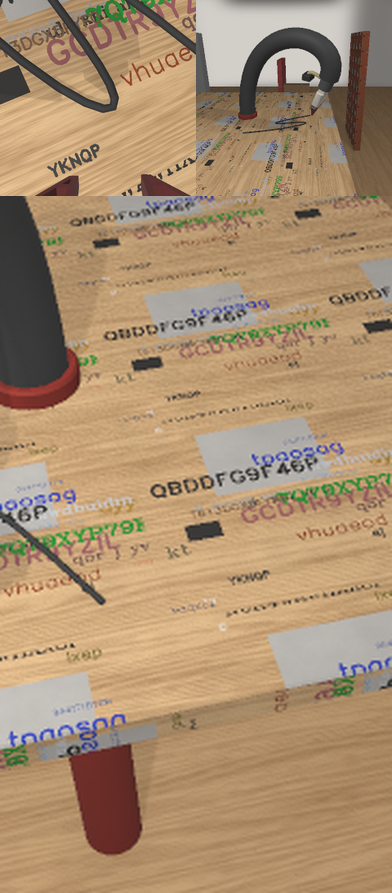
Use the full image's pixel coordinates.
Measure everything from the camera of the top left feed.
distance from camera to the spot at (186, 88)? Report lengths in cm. roughly 21.8 centimetres
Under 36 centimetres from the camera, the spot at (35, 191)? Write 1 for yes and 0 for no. 1
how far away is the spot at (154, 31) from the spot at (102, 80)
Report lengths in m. roughly 0.052 metres
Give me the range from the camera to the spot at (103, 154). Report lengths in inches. roughly 7.9 inches
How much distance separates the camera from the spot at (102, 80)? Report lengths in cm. roughly 21.0 centimetres
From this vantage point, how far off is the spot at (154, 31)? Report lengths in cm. roughly 22.2 centimetres
